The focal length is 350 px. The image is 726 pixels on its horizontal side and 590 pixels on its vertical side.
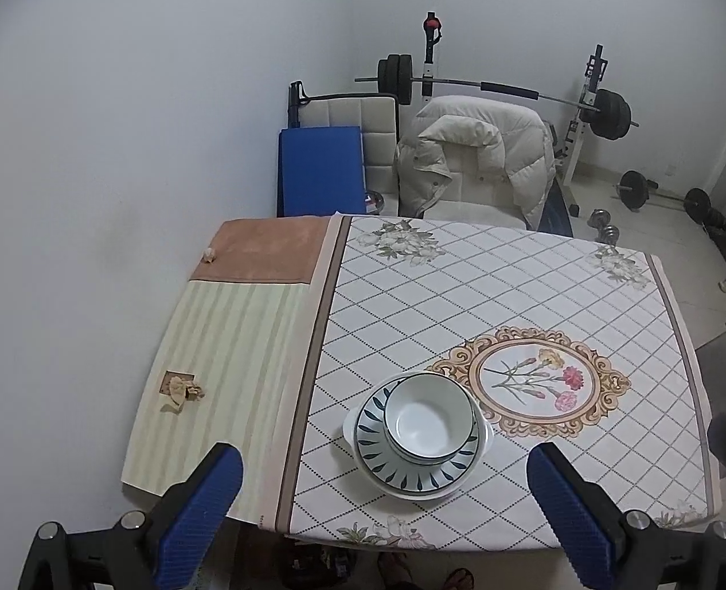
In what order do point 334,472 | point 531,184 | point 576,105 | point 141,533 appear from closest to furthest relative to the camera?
1. point 141,533
2. point 334,472
3. point 531,184
4. point 576,105

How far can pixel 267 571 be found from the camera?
0.816m

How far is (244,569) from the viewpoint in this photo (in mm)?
820

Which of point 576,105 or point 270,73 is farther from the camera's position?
point 576,105

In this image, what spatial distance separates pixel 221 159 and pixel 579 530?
37.65 inches

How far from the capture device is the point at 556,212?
5.504 feet

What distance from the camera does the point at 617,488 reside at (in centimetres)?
39.9

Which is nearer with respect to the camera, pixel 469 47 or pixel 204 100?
pixel 204 100

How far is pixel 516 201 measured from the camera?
3.943 feet

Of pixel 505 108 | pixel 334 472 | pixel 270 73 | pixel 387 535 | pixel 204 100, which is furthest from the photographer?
pixel 505 108

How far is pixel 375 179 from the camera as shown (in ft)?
4.430

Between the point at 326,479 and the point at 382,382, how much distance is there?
172 mm

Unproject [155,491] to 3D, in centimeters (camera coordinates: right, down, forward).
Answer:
(-37.1, 32.4, 46.5)

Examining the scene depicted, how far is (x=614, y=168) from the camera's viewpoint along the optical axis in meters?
2.092

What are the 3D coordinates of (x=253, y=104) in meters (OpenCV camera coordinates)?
(-0.327, -0.577, 0.908)

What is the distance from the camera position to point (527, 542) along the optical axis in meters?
0.378

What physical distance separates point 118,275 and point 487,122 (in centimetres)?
116.5

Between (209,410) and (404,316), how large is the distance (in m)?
0.396

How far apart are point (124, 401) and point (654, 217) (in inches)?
119.93

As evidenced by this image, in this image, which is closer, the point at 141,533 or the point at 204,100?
the point at 141,533

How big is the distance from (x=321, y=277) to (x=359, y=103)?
2.655 ft

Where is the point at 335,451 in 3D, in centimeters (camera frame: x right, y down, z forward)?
(-4.5, 23.8, 50.1)

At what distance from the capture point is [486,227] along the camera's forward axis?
2.578 ft
